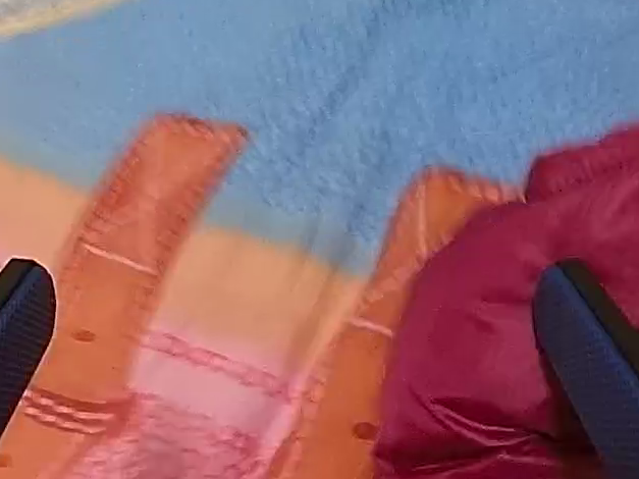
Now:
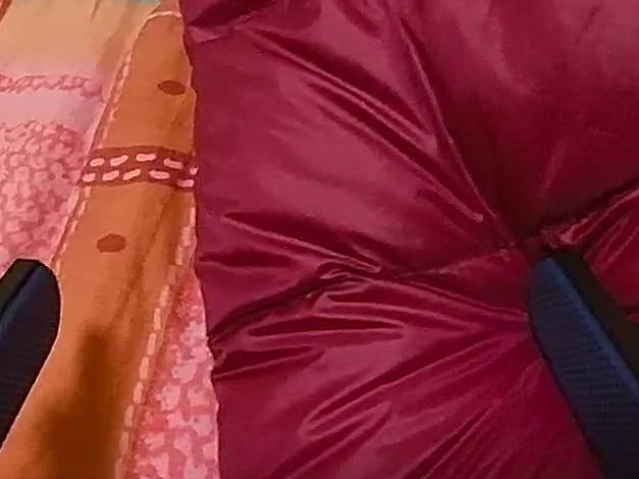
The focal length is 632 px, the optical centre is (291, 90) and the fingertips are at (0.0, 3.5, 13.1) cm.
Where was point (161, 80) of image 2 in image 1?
[355, 420]
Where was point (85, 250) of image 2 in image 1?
out of view
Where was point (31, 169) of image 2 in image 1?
[202, 474]
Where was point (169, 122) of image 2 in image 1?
[355, 475]
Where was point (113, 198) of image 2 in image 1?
out of view
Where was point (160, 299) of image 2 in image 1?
out of view
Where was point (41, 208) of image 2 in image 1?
out of view
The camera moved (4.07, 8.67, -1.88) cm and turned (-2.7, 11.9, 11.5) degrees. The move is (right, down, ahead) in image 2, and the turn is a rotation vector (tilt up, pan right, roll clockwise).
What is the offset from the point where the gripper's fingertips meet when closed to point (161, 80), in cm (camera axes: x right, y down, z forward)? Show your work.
Match in image 1: (355, 420)
Lens distortion: too large to triangulate
Depth by eye ≈ 19.1 cm
Right of the camera = (x - centre x) * depth / focal length = (161 - 291) * 19.1 / 632 = -3.9 cm
Down from the camera = (y - centre y) * depth / focal length = (80 - 90) * 19.1 / 632 = -0.3 cm
Offset = (right, down, depth) - fingertips = (-3.9, -0.3, 19.1) - (0.0, 3.5, 13.1) = (-3.9, -3.8, 6.0) cm
If I closed now, would that point be between the fingertips? no
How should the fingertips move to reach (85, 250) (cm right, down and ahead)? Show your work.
Match in image 1: out of view, so can't triangulate
Depth by eye ≈ 15.0 cm
Right of the camera ≈ -5.2 cm
Down from the camera ≈ 4.0 cm
Offset = (right, down, depth) - fingertips = (-5.2, 4.0, 15.0) - (0.0, 3.5, 13.1) = (-5.2, 0.5, 1.9) cm
If I closed now, would that point be between the fingertips? no
